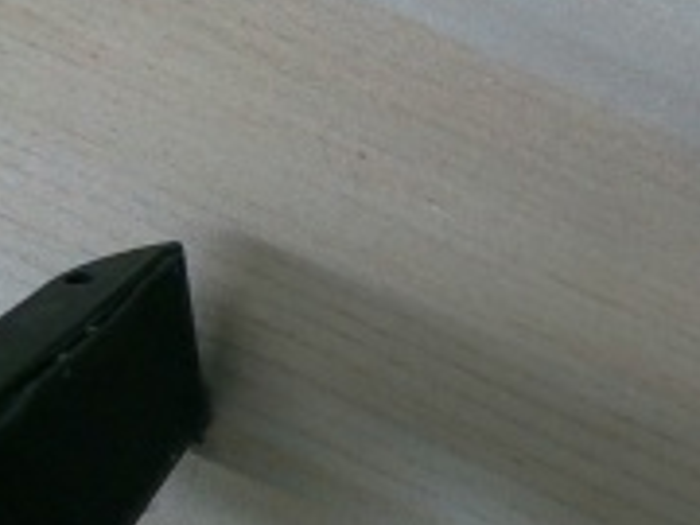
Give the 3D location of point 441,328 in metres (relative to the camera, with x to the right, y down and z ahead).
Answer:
(0.011, 0.008, 0.097)

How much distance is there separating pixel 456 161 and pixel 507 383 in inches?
1.02

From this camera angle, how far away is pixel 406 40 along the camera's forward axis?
0.317 feet

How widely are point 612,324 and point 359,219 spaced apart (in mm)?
31

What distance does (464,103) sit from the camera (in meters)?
0.095

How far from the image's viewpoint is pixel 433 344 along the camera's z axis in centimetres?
9.7

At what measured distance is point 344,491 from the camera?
0.100 meters

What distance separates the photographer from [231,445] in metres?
0.104

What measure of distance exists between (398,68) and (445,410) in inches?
1.55

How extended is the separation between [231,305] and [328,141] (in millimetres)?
22

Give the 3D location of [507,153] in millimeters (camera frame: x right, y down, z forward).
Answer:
(18, -12, 94)

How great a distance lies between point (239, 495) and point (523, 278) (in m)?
0.041

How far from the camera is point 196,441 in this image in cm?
10.3

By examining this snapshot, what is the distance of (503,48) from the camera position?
9.4cm

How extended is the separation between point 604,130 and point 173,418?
54 millimetres

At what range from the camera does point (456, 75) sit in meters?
0.095

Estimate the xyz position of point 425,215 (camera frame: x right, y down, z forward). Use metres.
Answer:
(0.009, -0.005, 0.097)

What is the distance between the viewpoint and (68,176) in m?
0.106
